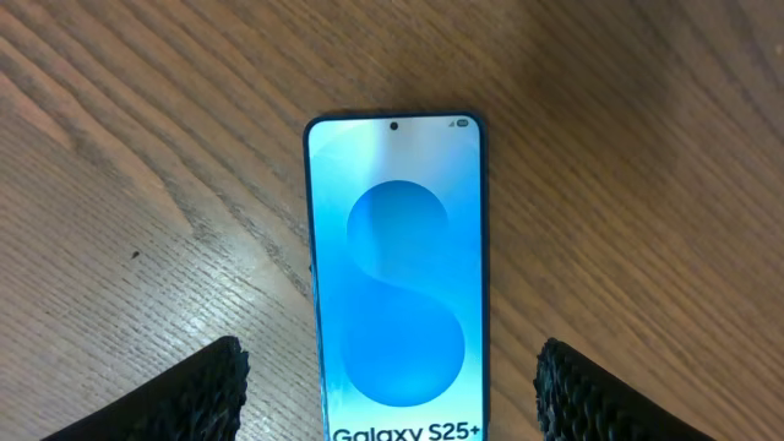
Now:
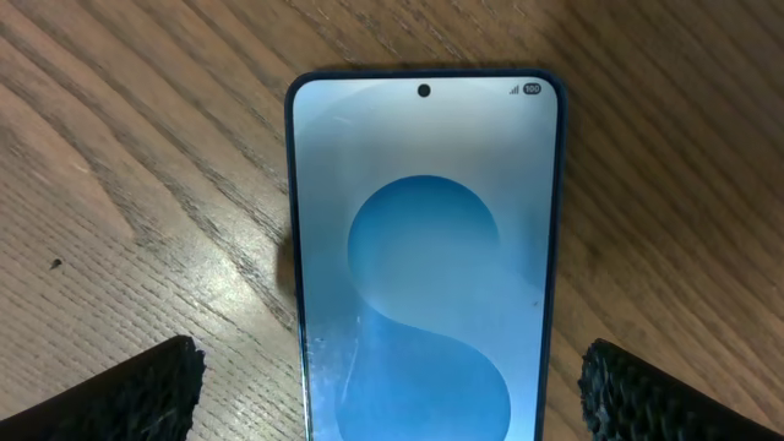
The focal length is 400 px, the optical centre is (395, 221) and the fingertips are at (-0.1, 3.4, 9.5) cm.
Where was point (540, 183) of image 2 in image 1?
[473, 185]
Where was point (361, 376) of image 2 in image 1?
[359, 324]
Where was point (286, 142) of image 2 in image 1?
[304, 163]
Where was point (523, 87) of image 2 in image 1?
[457, 122]
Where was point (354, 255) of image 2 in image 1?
[352, 236]
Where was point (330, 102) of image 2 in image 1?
[333, 135]
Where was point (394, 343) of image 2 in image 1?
[381, 298]
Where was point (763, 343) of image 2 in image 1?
[633, 289]
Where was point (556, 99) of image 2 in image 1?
[478, 129]
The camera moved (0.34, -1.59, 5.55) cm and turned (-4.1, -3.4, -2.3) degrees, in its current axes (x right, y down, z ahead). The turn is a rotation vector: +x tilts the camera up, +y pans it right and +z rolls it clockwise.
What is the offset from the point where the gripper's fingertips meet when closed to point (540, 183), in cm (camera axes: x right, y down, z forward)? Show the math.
In image 1: (473, 185)
Lens distortion: small
Without the rotation = (473, 185) rotated by (4.1, 3.4, 2.3) degrees = (501, 159)
Parallax in x = 501 − 540 = -39 px
Pixels from centre = 501 − 395 = 106 px
Depth = (focal length × move right − pixels from centre × move ahead) / parallax = (400 × 0.34 − 106 × 5.55) / (-39) = (136 − 588.3) / (-39) = -452.3 / (-39) = 11.6 cm
Right of the camera = (x − centre x) × depth / focal length = (540 − 395) × 11.6 / 400 = 4.2 cm
Down from the camera = (y − centre y) × depth / focal length = (183 − 221) × 11.6 / 400 = -1.1 cm
From the fingertips = (right, down, depth) − fingertips = (4.2, -1.1, 11.6) − (-0.1, 3.4, 9.5) = (4.3, -4.5, 2.1) cm
Would closing now pinch that exact spot? no
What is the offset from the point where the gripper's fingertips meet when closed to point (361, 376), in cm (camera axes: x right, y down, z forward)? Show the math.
In image 1: (359, 324)
Lens distortion: small
Without the rotation = (359, 324) rotated by (4.1, 3.4, 2.3) degrees = (380, 293)
Parallax in y = 293 − 376 = -83 px
Pixels from centre = 293 − 221 = 72 px
Depth = (focal length × move down − pixels from centre × move ahead) / parallax = (400 × (-1.59) − 72 × 5.55) / (-83) = (-636 − 399.6) / (-83) = -1035.6 / (-83) = 12.5 cm
Right of the camera = (x − centre x) × depth / focal length = (361 − 395) × 12.5 / 400 = -1.1 cm
Down from the camera = (y − centre y) × depth / focal length = (376 − 221) × 12.5 / 400 = 4.8 cm
From the fingertips = (right, down, depth) − fingertips = (-1.1, 4.8, 12.5) − (-0.1, 3.4, 9.5) = (-1.0, 1.4, 3.0) cm
Would closing now pinch that exact spot? no
